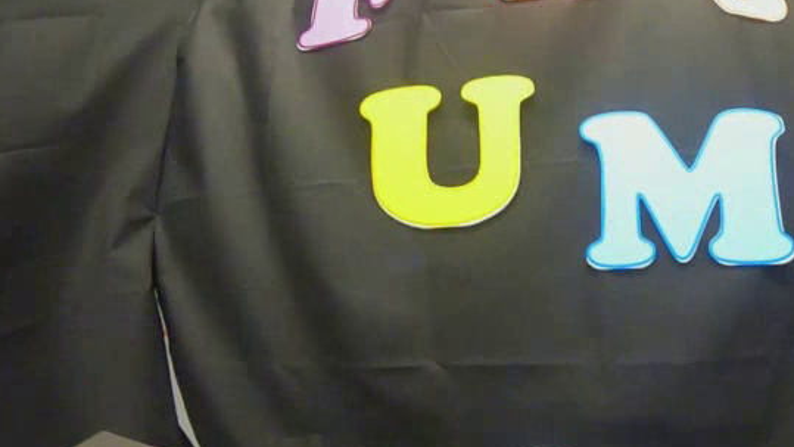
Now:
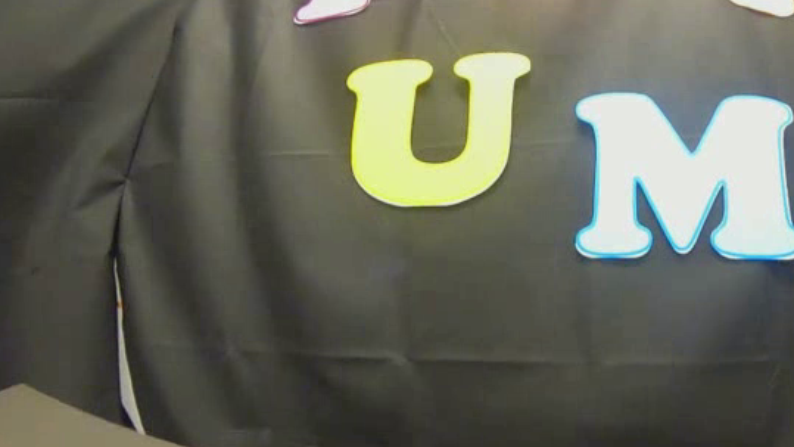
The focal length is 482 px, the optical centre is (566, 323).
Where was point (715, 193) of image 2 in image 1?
[711, 206]
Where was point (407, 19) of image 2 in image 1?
[409, 42]
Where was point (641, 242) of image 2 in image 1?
[645, 254]
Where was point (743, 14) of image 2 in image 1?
[735, 21]
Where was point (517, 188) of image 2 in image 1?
[530, 206]
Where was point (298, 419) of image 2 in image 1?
[345, 423]
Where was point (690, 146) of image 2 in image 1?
[687, 162]
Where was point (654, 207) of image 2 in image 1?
[657, 221]
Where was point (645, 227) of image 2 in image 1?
[649, 240]
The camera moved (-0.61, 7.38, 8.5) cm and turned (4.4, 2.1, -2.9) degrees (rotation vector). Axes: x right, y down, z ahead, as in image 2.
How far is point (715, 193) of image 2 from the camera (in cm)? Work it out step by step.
Same point in image 1: (711, 206)
Lens distortion: too large to triangulate
Depth ≈ 68.8 cm
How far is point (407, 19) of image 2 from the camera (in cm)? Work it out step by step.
Same point in image 1: (409, 42)
Lens distortion: too large to triangulate
Depth ≈ 68.7 cm
